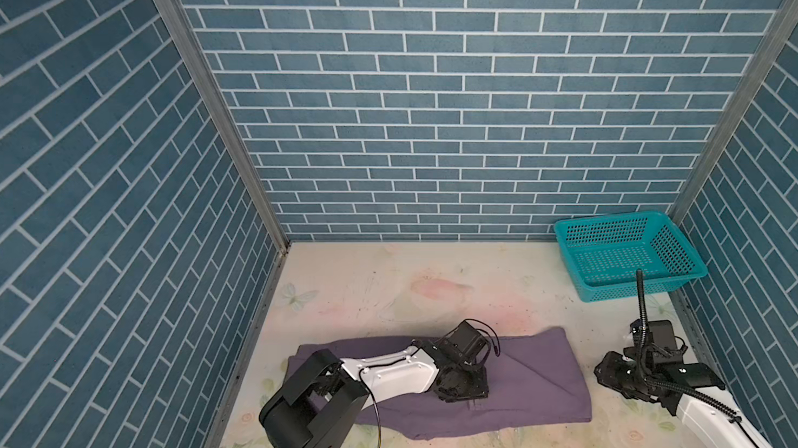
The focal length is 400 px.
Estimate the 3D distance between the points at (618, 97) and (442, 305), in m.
0.668
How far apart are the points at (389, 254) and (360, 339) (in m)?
0.301
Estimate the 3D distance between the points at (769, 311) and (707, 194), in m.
0.369
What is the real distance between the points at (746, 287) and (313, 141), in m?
1.092
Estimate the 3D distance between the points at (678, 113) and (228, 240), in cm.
113.9
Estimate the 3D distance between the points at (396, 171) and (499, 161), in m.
0.277
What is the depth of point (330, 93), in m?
0.909
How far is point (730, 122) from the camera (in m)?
0.951
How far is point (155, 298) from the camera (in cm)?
73.8
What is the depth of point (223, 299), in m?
0.960
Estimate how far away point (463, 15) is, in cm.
78.8
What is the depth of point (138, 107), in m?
0.705
